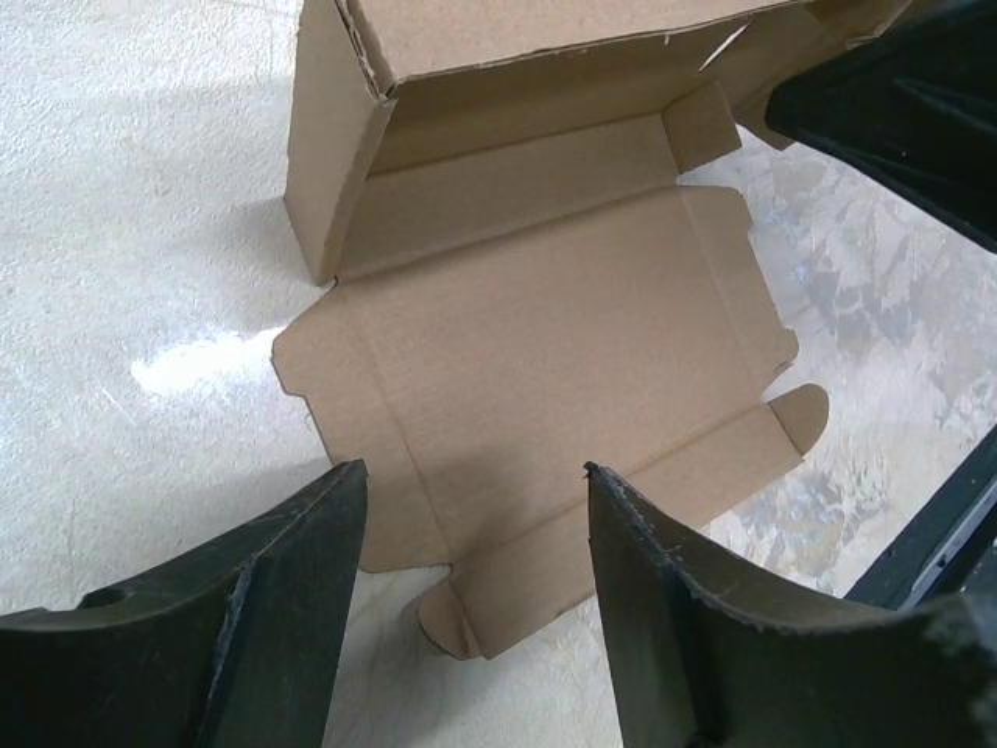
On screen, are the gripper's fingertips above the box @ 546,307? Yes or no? No
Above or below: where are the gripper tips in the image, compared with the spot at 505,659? Above
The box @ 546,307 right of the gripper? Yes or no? Yes
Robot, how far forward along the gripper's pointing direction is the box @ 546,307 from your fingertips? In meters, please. 0.061 m
